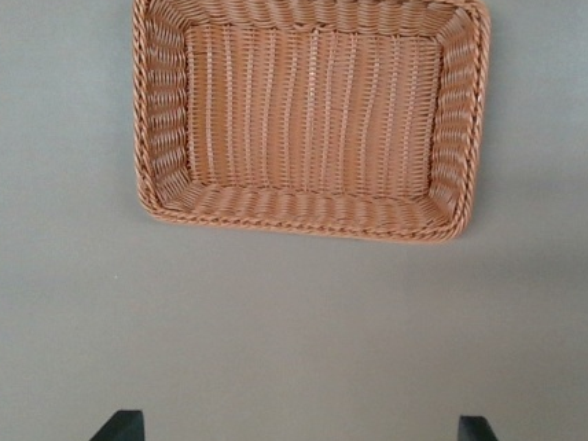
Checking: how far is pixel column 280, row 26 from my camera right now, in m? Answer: 0.574 m
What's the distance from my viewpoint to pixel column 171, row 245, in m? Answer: 0.643 m
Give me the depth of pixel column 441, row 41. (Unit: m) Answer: 0.556 m
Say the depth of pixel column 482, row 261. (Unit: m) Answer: 0.604 m
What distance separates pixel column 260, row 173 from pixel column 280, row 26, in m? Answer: 0.159 m
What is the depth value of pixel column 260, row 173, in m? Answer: 0.612 m
